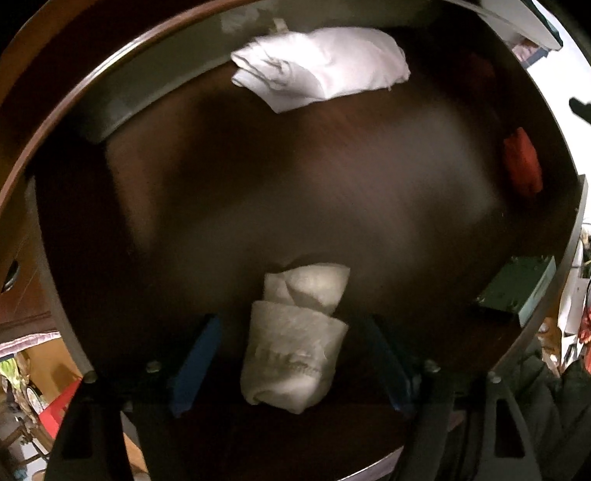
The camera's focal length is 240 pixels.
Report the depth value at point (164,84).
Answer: Approximately 0.136 meters.
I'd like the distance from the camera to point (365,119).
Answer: Roughly 0.160 meters.
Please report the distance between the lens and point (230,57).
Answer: 0.146 meters from the camera.
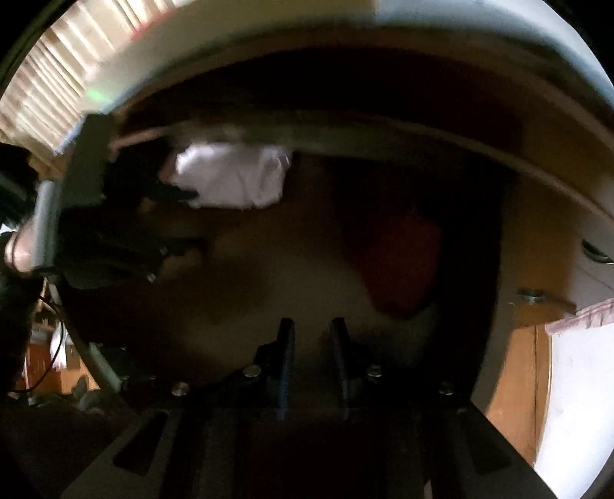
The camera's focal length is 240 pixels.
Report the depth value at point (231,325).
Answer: Approximately 0.191 meters.
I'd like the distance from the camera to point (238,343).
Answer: Roughly 0.187 meters.
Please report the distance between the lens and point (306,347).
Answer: 0.189 meters from the camera.
